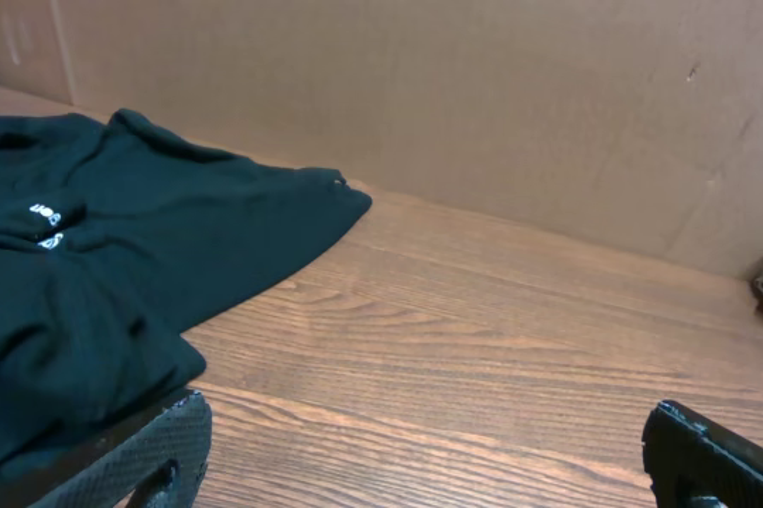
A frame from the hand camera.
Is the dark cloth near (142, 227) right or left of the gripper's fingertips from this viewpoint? left
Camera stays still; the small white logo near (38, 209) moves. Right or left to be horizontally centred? right
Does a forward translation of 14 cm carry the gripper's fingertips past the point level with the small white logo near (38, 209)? no
